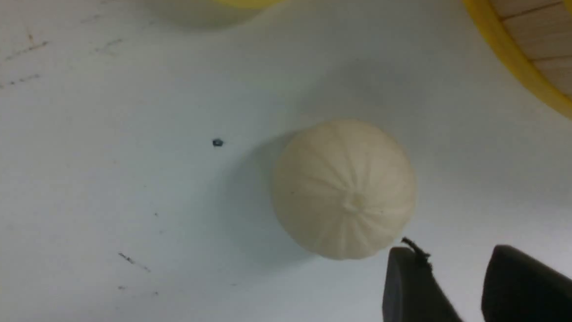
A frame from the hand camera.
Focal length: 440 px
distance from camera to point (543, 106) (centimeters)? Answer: It's about 18.1 centimeters away.
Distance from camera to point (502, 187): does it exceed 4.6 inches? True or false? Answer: true
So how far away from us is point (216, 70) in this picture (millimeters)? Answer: Around 173 millimeters.
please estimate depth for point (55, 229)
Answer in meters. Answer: About 0.180 meters.
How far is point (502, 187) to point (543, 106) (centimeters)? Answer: About 3.6 centimeters apart.
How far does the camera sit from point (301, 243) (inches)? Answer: The depth is 6.3 inches.
